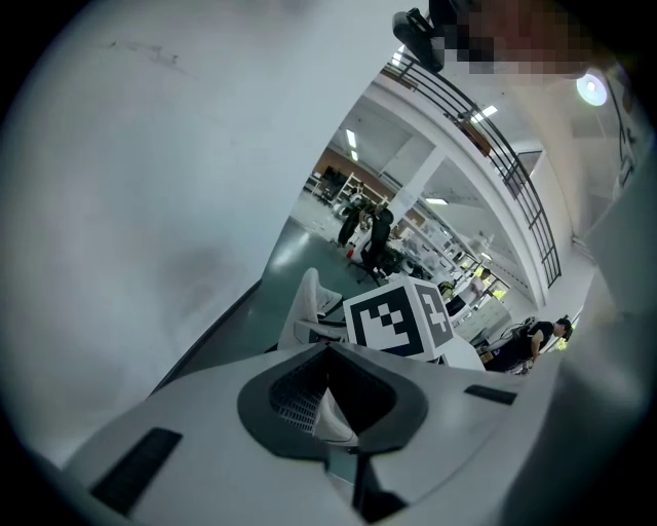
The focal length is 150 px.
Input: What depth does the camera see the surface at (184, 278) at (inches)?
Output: 13.4 inches, roughly.
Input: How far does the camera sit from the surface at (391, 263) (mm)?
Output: Somewhere near 2090 millimetres.
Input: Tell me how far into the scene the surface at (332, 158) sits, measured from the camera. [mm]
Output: About 5071 millimetres from the camera.
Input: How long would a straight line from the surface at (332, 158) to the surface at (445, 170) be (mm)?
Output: It's about 3927 millimetres.
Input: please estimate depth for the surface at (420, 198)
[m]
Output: Depth: 2.225 metres.
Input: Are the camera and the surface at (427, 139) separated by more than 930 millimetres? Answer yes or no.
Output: Yes
